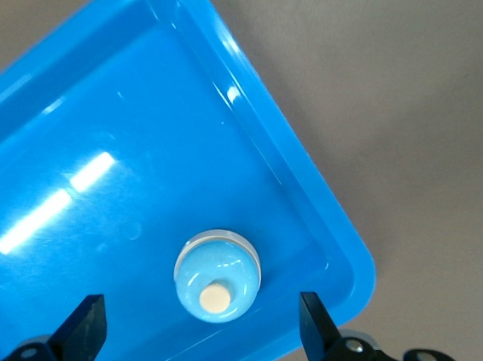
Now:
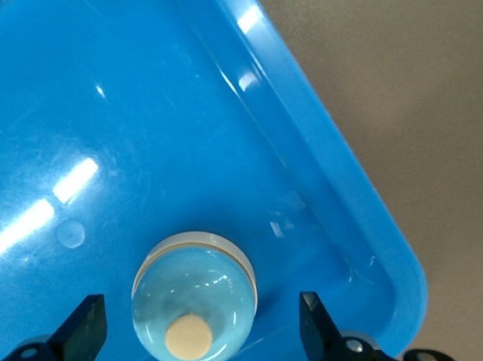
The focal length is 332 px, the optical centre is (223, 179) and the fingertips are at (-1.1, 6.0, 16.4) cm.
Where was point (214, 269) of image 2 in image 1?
[231, 255]
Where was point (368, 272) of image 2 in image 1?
[337, 259]
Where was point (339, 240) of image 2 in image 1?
[316, 235]
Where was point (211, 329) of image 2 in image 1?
[229, 293]
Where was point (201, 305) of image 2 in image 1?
[223, 278]
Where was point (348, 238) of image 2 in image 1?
[322, 235]
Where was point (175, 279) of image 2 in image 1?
[205, 262]
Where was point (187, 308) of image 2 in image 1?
[214, 280]
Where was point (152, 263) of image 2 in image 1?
[189, 250]
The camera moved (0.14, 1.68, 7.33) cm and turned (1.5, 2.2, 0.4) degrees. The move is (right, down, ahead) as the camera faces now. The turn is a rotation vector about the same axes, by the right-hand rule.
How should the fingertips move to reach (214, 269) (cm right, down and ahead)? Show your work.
In image 1: (231, 255)
Lens distortion: small
Corrected for the turn = (231, 255) rotated by (-1.5, -2.2, -0.4) degrees = (219, 264)
Disparity in x = 219 − 214 = 5 px, too small to triangulate
Depth by eye ≈ 15.3 cm
Right of the camera = (x − centre x) × depth ÷ focal length = (214 − 223) × 15.3 ÷ 332 = -0.4 cm
Down from the camera = (y − centre y) × depth ÷ focal length = (269 − 179) × 15.3 ÷ 332 = 4.1 cm
From the fingertips = (right, down, depth) − fingertips = (-0.4, 4.1, 15.3) − (-1.1, 6.0, 16.4) = (0.7, -1.9, -1.1) cm
Between the fingers? no
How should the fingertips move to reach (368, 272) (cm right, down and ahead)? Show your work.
In image 1: (337, 259)
Lens distortion: small
Corrected for the turn = (337, 259) rotated by (-1.5, -2.2, -0.4) degrees = (324, 266)
Disparity in x = 324 − 368 = -44 px
Pixels from centre = 324 − 223 = 101 px
Depth = (focal length × move right − pixels from centre × move ahead) ÷ disparity = (332 × 0.14 − 101 × 7.33) ÷ (-44) = (46.48 − 740.33) ÷ (-44) = -693.85 ÷ (-44) = 15.8 cm
Right of the camera = (x − centre x) × depth ÷ focal length = (368 − 223) × 15.8 ÷ 332 = 6.9 cm
Down from the camera = (y − centre y) × depth ÷ focal length = (272 − 179) × 15.8 ÷ 332 = 4.4 cm
From the fingertips = (right, down, depth) − fingertips = (6.9, 4.4, 15.8) − (-1.1, 6.0, 16.4) = (8.0, -1.6, -0.6) cm
Between the fingers? no
